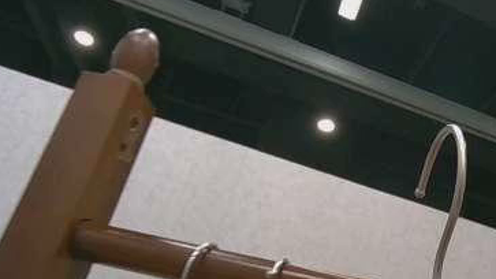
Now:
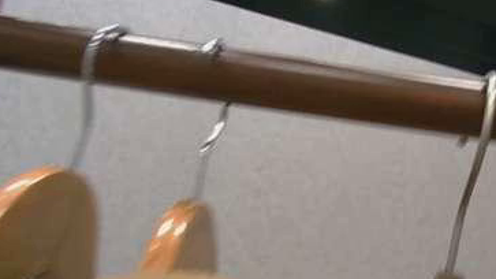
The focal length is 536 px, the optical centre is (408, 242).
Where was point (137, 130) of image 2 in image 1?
hidden
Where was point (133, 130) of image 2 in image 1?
hidden
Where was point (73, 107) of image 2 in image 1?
hidden
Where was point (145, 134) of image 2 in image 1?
hidden
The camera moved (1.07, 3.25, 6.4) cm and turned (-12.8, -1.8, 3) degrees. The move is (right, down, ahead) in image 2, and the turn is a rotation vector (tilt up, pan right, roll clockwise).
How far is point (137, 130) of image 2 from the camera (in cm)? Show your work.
In image 1: hidden, so can't triangulate
Depth ≈ 80.6 cm
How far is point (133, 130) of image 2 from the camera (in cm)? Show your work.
In image 1: hidden, so can't triangulate
Depth ≈ 80.5 cm
